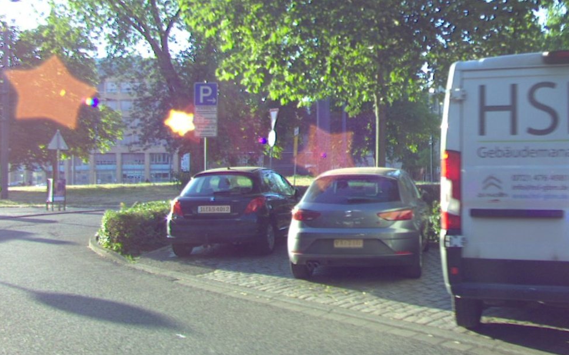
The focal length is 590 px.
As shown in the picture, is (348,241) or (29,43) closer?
(348,241)

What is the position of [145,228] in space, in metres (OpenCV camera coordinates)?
(-2.64, 0.96, 12.14)

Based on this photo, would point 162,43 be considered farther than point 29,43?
No

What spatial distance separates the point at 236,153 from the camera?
35.6m

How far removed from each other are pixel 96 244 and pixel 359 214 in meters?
7.31

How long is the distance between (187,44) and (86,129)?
82.1 ft

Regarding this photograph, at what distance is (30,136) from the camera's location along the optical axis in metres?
45.8

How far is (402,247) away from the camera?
7.00 m

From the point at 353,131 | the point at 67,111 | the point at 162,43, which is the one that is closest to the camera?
the point at 162,43

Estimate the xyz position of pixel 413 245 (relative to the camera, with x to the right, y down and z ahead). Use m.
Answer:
(1.57, 0.81, 7.00)

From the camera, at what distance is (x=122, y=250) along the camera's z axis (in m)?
11.1

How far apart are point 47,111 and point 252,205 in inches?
1718

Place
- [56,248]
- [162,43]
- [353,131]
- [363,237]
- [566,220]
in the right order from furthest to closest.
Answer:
1. [353,131]
2. [162,43]
3. [56,248]
4. [363,237]
5. [566,220]

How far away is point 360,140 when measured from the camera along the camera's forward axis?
40496 millimetres

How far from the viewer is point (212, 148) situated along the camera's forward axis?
145 ft

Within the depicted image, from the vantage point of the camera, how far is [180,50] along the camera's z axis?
4132 centimetres

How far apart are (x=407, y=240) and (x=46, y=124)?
47.3 meters

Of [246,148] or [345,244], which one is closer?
[345,244]

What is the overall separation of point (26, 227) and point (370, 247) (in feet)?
47.2

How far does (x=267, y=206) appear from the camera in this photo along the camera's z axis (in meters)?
9.91

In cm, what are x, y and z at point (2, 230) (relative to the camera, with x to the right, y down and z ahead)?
(-764, 139, 1792)

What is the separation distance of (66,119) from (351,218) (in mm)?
45802

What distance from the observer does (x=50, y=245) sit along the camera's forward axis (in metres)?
13.5
